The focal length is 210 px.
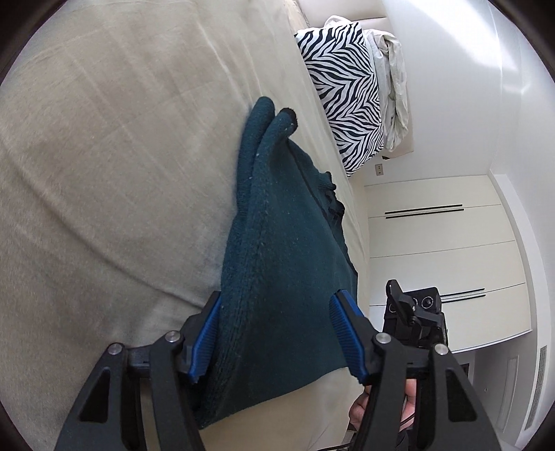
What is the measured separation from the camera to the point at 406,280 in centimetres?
175.1

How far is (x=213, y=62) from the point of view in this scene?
4.21 inches

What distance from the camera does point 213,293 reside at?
0.345ft

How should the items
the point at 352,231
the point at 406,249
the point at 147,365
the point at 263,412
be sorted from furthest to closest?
the point at 406,249 → the point at 352,231 → the point at 263,412 → the point at 147,365

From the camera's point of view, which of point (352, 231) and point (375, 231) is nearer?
point (352, 231)

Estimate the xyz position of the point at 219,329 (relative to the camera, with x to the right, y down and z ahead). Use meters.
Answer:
(-0.027, 0.042, 0.090)

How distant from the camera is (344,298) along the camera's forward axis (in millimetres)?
105

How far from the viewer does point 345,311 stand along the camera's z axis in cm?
9.4

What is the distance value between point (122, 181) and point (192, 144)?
1.87 inches

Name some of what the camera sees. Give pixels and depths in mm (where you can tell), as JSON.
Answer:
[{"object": "dark teal knitted sweater", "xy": [278, 250]}, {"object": "beige bedsheet", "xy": [104, 156], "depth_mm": 54}]

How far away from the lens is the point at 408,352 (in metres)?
0.06

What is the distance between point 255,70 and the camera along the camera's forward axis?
0.547 ft

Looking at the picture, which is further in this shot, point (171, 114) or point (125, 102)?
point (171, 114)

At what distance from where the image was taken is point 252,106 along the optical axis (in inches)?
6.18

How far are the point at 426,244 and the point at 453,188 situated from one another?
90.3 cm

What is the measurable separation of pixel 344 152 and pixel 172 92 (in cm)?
76.2

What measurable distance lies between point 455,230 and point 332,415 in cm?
227.1

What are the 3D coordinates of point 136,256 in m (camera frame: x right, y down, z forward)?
(-0.054, 0.007, 0.068)
